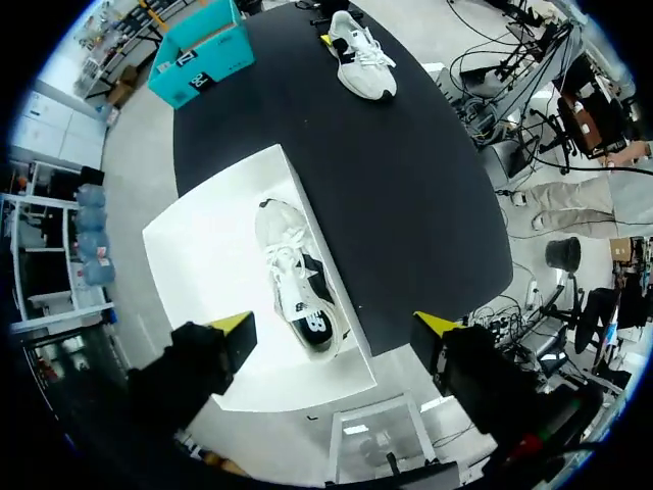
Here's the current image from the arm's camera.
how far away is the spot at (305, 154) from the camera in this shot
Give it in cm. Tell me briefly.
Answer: Looks like 41.0 cm.
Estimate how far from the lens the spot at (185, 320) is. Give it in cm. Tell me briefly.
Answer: About 32.5 cm from the camera.
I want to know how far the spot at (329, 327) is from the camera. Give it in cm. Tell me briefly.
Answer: About 36.4 cm.
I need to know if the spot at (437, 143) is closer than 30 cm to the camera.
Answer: Nope.
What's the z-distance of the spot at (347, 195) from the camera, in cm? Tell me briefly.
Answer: 40.5 cm or so.
